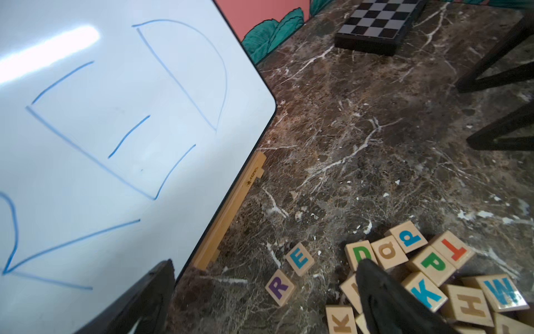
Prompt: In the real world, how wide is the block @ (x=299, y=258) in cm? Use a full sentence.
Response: The width across the block @ (x=299, y=258) works out to 3.0 centimetres.

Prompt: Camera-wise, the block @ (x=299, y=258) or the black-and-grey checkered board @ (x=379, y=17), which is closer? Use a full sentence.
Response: Weighing the block @ (x=299, y=258) against the black-and-grey checkered board @ (x=379, y=17) for camera distance, the nearer is the block.

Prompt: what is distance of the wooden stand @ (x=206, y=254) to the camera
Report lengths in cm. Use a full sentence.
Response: The camera sees the wooden stand @ (x=206, y=254) at a depth of 26.8 centimetres.

